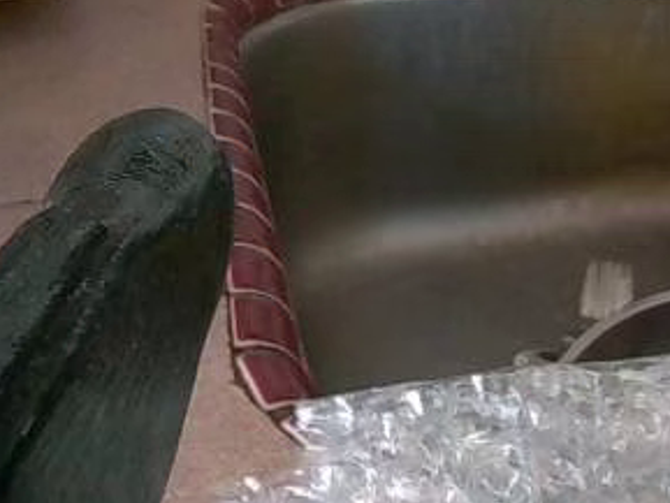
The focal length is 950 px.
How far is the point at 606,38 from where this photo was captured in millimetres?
463

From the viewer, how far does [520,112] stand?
1.566 ft

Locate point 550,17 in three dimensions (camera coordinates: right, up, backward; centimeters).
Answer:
(10.8, 11.8, -45.1)

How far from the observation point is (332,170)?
0.45 meters

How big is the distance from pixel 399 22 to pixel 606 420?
13.42 inches

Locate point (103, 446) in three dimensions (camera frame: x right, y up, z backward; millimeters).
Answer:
(-17, -14, -75)

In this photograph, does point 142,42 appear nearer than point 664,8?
Yes

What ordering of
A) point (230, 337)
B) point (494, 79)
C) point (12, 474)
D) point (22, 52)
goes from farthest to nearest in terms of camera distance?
1. point (494, 79)
2. point (22, 52)
3. point (230, 337)
4. point (12, 474)

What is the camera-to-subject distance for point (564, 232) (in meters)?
0.50

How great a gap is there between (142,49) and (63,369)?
0.30 m

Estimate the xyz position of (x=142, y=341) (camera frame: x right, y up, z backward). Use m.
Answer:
(-0.016, -0.007, -0.081)

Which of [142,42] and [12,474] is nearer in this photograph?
[12,474]

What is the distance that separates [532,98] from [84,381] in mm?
430

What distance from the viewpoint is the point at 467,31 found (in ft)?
1.47

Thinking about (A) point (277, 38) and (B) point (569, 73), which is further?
(B) point (569, 73)

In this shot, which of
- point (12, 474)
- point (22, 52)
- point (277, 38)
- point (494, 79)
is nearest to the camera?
point (12, 474)

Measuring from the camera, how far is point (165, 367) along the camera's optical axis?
0.09m

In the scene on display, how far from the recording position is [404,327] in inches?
17.68

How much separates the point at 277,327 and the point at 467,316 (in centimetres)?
24.7

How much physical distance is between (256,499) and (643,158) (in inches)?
17.09

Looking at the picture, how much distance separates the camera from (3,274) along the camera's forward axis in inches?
2.91

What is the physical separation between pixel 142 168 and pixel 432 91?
15.19 inches

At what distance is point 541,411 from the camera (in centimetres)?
12.8
